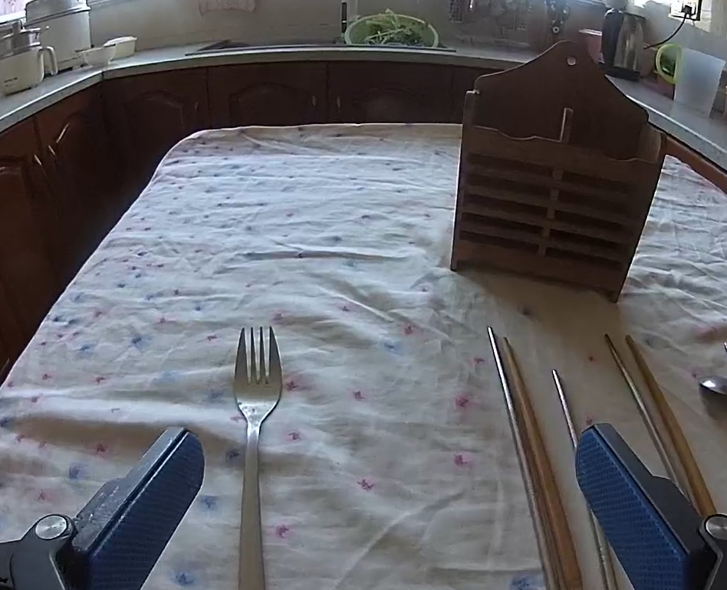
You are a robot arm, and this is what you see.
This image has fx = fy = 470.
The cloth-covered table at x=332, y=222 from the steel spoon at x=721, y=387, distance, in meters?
approximately 0.346 m

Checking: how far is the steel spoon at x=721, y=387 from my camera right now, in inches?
approximately 9.8 in

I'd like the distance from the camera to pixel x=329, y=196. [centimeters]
approximately 46.9 cm

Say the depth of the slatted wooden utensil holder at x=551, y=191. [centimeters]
approximately 31.0 cm

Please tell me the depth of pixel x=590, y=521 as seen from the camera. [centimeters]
approximately 19.0 cm

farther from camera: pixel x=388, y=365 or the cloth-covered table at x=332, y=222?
the cloth-covered table at x=332, y=222

